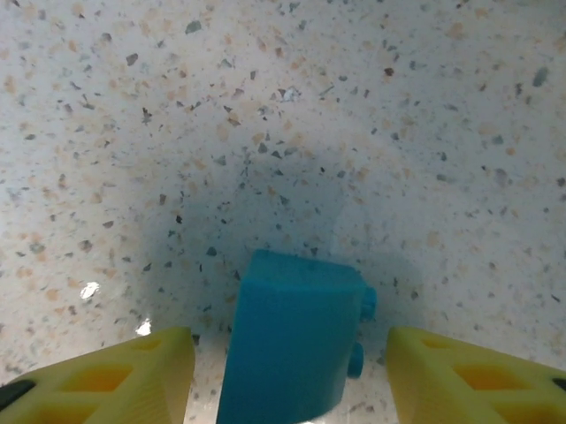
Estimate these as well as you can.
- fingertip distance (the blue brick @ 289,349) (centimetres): 2
